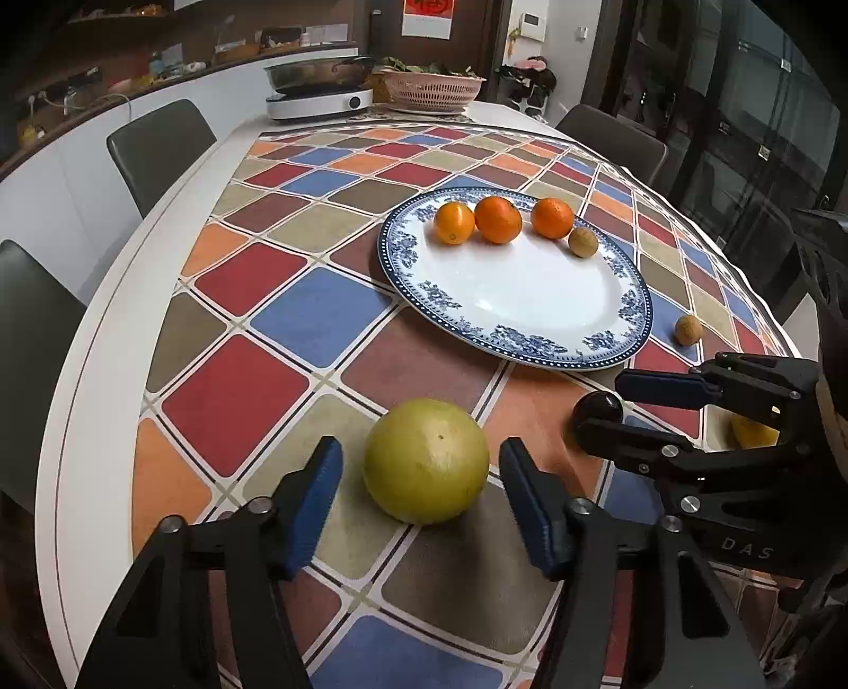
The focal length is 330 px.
From the viewpoint of the camera, is the large yellow-green fruit at (427, 460) to the right or left of the dark round fruit at (599, 407)?
Left
Compared with the cooker, which side is the small brown fruit at (583, 243) on in the image, left or right?
Right
In the picture, would the blue-rimmed white plate at (530, 313) be moved right or left to get to the cooker?
Left
Which is it for the large yellow-green fruit at (427, 460) to reach the blue-rimmed white plate at (530, 313): farther from the camera, or closer to it?
Farther
